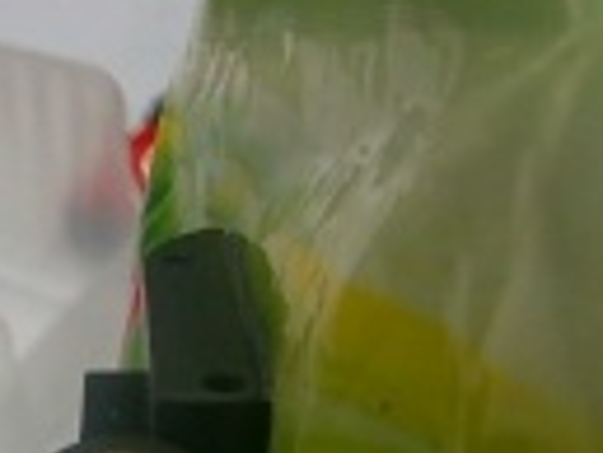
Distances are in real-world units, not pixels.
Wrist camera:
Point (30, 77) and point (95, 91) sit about 0.026 meters from each other.
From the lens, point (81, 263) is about 0.371 meters away.
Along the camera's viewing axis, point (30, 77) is 0.342 meters out.
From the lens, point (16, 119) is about 0.350 meters away.
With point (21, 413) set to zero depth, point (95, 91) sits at 0.053 meters.
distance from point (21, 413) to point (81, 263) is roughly 0.098 meters
